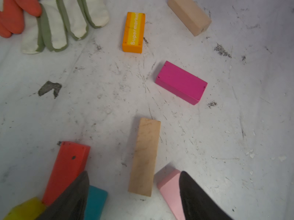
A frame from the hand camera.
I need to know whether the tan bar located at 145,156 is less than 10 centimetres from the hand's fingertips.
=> Yes
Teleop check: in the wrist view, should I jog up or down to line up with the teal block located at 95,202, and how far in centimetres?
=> 5.3 centimetres down
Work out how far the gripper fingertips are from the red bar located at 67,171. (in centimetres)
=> 8.2 centimetres
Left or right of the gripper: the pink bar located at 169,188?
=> Right
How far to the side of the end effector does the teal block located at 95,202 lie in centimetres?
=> 4.1 centimetres to the left
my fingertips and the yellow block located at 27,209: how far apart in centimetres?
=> 11.3 centimetres
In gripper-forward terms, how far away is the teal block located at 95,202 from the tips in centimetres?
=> 1.4 centimetres
